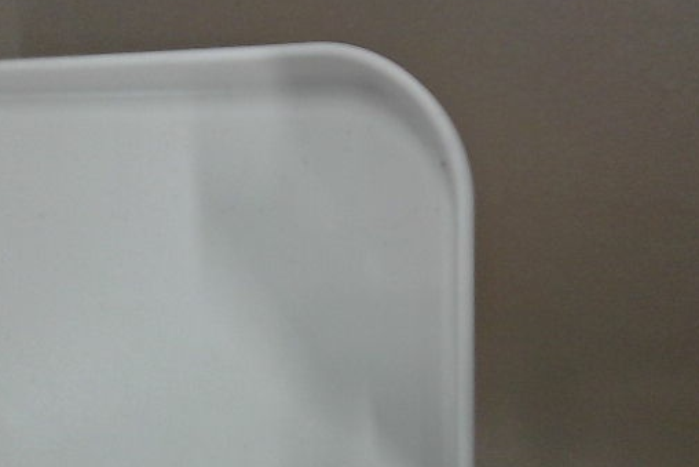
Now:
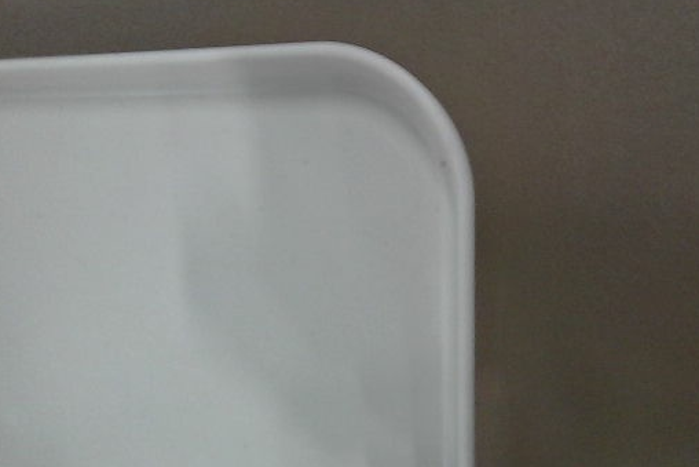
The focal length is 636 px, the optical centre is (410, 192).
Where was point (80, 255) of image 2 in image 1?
out of view
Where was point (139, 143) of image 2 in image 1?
out of view
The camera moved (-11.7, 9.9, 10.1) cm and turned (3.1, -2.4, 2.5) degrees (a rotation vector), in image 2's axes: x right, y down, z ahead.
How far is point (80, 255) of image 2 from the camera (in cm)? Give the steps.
In image 1: out of view, so can't triangulate
Estimated depth ≈ 20.1 cm
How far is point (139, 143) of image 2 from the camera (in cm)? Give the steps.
In image 1: out of view, so can't triangulate
Estimated depth ≈ 19.8 cm
